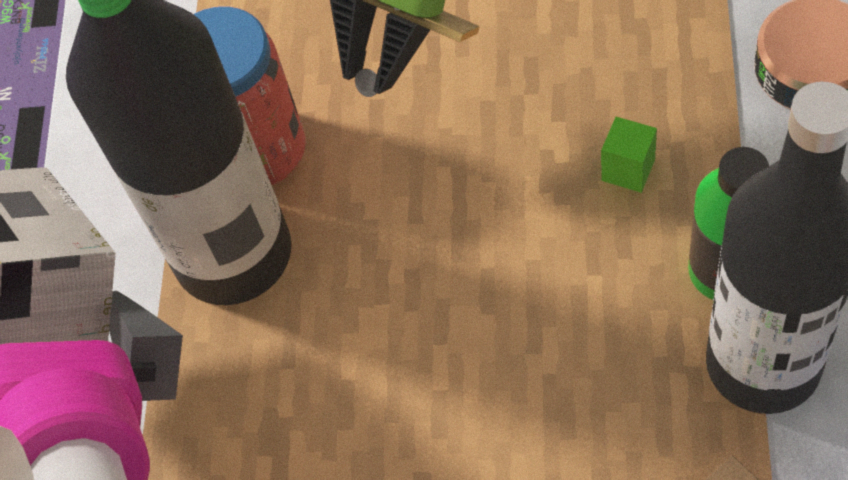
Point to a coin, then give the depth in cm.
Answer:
[365, 82], 96.8 cm

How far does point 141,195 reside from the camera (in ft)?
2.909

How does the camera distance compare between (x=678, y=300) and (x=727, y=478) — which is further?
(x=678, y=300)

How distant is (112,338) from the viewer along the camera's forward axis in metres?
0.841

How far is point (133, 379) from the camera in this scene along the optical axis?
0.751 metres

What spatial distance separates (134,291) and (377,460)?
0.225 m

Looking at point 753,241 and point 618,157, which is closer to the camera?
point 753,241

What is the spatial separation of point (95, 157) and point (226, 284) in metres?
0.181

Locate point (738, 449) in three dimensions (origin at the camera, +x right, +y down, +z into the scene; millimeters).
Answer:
(202, 135, 921)

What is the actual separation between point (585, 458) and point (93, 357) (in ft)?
1.116

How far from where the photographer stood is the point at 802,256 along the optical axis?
755 mm

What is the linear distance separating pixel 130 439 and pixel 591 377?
1.189 ft

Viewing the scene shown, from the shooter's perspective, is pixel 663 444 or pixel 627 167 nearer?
pixel 663 444

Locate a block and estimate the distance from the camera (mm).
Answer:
(628, 154), 986 mm

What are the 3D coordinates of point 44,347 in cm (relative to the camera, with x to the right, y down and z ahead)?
(-19.9, 5.6, 75.2)

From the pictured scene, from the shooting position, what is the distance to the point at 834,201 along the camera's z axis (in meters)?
0.738

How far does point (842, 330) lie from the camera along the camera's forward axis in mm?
955

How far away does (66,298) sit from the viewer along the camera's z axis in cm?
82.5

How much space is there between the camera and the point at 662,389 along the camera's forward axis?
94.6cm
